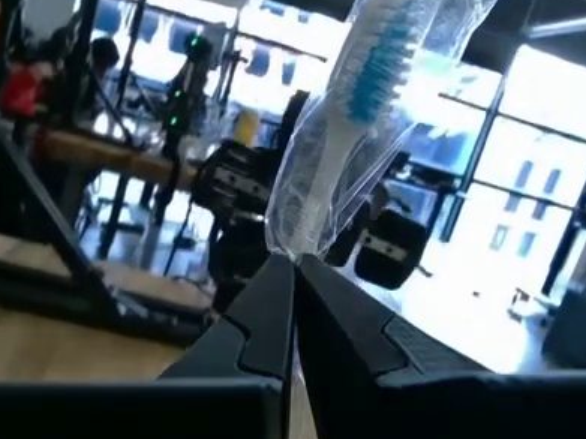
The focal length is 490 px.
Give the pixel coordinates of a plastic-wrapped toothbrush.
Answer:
(370,68)

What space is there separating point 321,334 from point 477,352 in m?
3.105

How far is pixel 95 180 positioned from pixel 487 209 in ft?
13.361

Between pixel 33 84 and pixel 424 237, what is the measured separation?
154.4 cm

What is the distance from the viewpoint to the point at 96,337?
50.4 centimetres

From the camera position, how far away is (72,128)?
155.9 cm

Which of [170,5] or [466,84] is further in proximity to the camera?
[466,84]

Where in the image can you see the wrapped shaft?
(295, 237)

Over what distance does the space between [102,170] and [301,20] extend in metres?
3.035

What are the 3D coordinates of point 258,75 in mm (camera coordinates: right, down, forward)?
(-292, -1203, 4011)

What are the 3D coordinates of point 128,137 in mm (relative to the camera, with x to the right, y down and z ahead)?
(-571, -285, 1636)

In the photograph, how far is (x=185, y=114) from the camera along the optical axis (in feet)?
5.313

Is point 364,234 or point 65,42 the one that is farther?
point 65,42

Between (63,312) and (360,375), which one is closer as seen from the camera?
(360,375)

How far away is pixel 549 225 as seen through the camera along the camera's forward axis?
4707 millimetres

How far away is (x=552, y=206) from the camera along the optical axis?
15.352 ft

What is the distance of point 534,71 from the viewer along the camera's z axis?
4.559 metres

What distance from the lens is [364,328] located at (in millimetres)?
73

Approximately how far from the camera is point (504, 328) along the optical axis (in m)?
3.450
